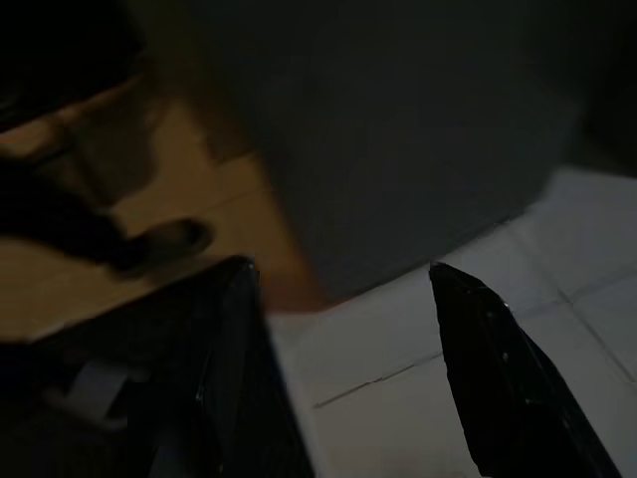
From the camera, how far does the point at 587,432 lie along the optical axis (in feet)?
0.206

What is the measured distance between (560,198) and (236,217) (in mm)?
751

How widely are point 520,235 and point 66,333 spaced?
102.6 centimetres

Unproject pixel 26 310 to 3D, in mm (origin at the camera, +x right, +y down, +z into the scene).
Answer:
(-716, 174, 978)

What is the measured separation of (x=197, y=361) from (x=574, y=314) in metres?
0.863

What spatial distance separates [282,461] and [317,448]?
67mm

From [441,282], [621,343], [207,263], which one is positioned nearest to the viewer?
[441,282]

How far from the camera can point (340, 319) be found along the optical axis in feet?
2.753

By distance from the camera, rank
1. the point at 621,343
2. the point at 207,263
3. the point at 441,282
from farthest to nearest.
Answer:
the point at 207,263, the point at 621,343, the point at 441,282

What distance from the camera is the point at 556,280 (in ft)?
2.647

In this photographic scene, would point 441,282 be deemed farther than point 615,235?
No

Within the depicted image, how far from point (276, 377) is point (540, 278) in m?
0.564

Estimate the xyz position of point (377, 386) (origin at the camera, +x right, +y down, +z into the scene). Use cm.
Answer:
(10.3, 27.4, 74.8)

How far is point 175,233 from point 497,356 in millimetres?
1007

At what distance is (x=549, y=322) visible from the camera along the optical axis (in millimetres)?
763

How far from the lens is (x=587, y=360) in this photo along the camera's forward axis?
711mm

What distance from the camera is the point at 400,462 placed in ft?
2.201

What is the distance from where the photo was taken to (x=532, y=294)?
31.46 inches

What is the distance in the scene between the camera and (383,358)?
0.778 metres

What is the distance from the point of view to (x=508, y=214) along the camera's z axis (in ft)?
2.798

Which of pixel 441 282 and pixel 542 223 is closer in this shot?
pixel 441 282

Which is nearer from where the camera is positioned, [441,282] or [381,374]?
[441,282]

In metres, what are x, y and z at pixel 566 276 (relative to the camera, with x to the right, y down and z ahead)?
(0.489, 0.076, 0.808)
